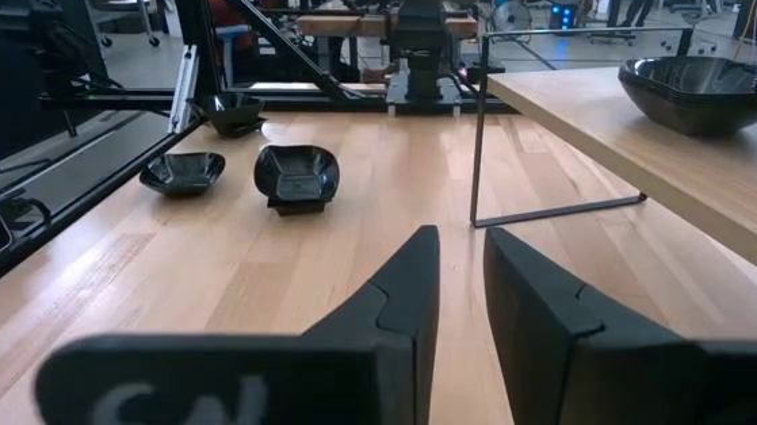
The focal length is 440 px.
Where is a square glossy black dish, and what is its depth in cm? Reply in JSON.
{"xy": [179, 175], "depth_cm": 53.6}
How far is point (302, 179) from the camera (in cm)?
49.4
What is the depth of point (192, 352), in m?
0.035
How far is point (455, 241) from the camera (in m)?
0.446
